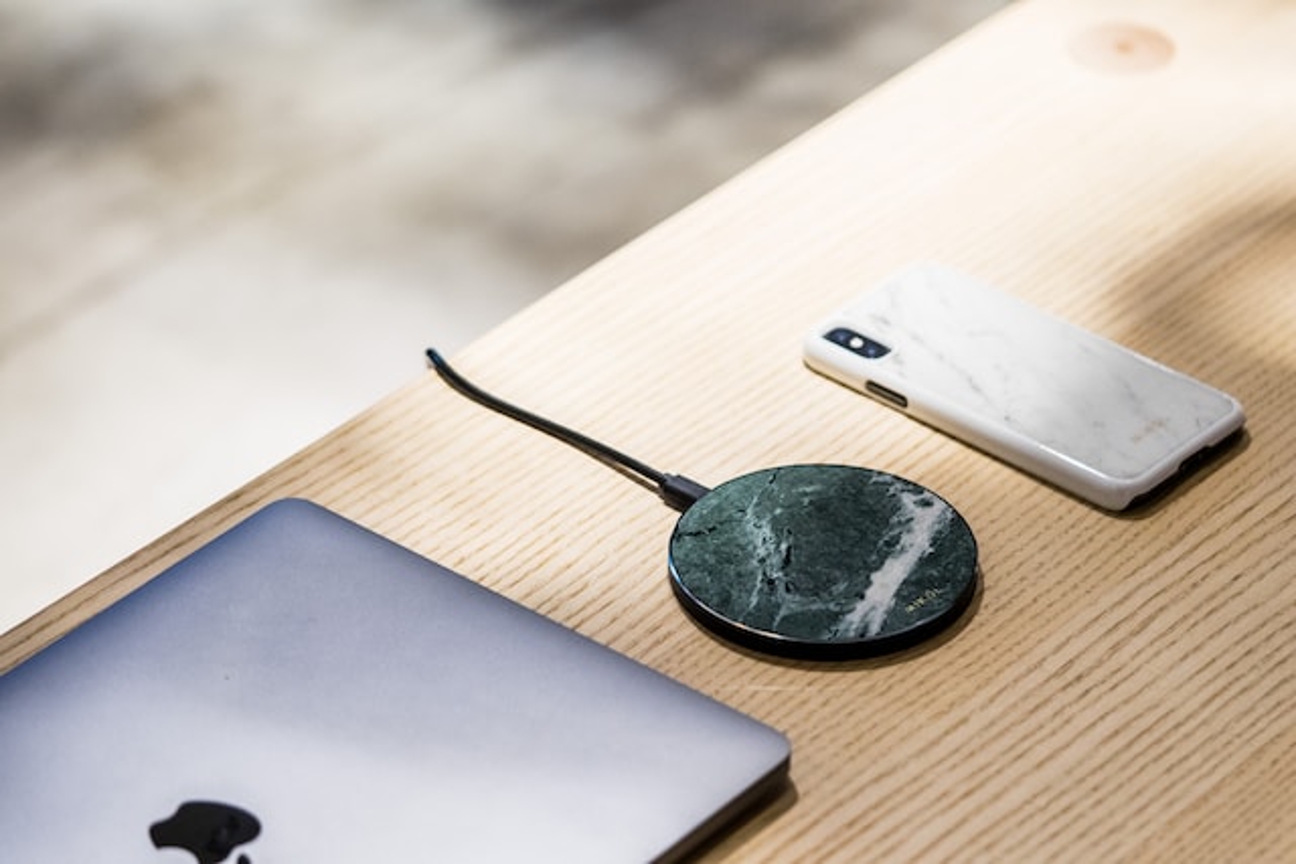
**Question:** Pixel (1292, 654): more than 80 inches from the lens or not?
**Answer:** nope

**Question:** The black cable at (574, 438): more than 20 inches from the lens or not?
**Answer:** yep

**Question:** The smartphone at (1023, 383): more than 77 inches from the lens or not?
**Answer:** nope

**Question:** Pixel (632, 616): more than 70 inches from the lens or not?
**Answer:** nope

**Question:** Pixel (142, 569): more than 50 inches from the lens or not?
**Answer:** nope

